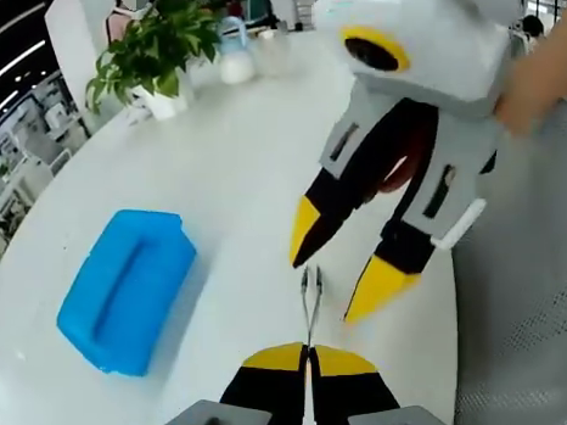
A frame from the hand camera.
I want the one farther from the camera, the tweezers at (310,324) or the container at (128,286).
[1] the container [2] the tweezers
[1]

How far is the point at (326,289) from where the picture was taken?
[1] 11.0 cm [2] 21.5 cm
[2]

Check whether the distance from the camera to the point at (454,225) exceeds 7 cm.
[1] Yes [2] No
[1]

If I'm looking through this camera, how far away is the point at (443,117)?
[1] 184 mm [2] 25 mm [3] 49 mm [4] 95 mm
[4]

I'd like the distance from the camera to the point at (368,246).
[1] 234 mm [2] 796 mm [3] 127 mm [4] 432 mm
[1]

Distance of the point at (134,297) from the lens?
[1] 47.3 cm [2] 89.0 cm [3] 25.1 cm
[3]

